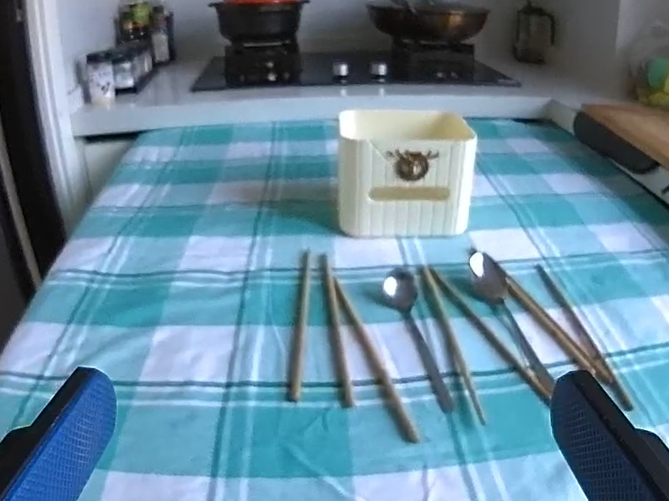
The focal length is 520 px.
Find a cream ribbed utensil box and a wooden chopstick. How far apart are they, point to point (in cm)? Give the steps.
Cream ribbed utensil box: pixel (407, 167), depth ~ 59.3 cm
Wooden chopstick: pixel (429, 281), depth ~ 54.6 cm
Offset across the image ~ 12.7 cm
Depth offset = 59.3 - 54.6 = 4.7 cm
Straight-line distance = sqrt(offset across the image**2 + depth offset**2) = sqrt(12.7**2 + 4.7**2) = 13.5 cm
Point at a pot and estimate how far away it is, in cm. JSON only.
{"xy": [266, 15], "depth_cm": 115.7}
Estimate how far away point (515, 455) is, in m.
0.34
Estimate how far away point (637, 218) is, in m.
0.68
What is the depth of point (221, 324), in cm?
49.0
